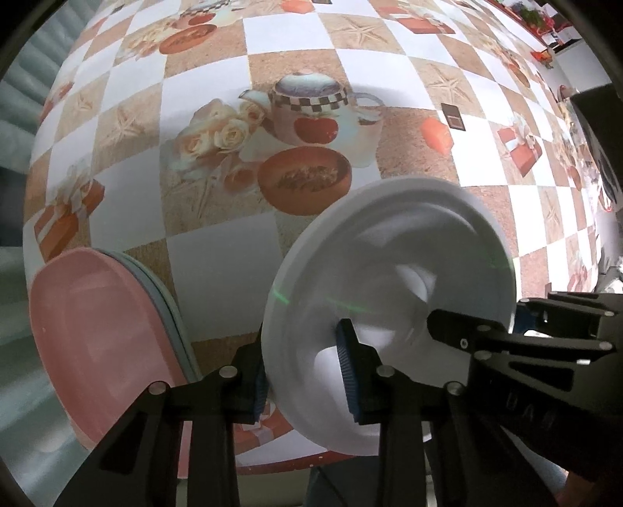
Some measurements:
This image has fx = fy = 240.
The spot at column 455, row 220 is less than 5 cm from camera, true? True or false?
False.
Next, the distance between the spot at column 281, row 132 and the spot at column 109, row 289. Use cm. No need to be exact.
They're about 14 cm apart.
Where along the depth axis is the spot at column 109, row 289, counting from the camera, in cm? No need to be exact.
It's roughly 11 cm from the lens.
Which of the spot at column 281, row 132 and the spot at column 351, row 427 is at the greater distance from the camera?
The more distant is the spot at column 281, row 132.
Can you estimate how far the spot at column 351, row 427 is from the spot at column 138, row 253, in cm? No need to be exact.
I get 16 cm.
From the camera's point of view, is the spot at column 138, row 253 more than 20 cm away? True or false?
False.
